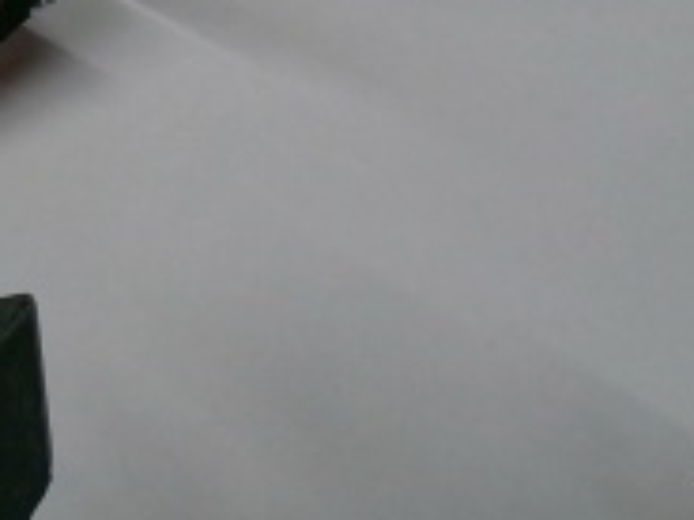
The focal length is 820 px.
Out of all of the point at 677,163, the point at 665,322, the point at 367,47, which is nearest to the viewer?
the point at 665,322

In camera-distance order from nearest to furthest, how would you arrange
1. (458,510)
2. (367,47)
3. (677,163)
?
(458,510)
(677,163)
(367,47)

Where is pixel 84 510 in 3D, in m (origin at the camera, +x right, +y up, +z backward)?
(-0.045, -0.043, -0.138)

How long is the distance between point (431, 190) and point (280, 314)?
0.159ft

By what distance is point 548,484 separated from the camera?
5.79 inches

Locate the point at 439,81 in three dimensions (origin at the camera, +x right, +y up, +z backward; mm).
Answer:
(23, 46, -213)

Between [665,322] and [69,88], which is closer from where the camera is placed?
[665,322]

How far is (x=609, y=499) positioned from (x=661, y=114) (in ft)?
0.35

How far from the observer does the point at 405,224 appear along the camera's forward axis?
7.20 inches

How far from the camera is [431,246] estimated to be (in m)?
0.18

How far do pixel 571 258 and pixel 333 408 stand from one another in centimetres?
6.3

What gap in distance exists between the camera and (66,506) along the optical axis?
138mm

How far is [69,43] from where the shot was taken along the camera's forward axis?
216mm

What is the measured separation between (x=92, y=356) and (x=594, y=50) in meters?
0.15

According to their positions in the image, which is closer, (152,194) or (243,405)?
(243,405)

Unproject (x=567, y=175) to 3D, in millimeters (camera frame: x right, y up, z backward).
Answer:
(51, 20, -195)

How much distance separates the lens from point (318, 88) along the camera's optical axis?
209 millimetres

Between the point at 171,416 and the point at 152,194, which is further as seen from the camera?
the point at 152,194

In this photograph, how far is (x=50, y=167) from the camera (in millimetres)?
188

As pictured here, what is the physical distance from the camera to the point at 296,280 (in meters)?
0.17

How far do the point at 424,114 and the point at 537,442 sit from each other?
8.9 cm

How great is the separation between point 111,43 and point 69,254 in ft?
0.24

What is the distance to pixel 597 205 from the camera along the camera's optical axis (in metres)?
0.19
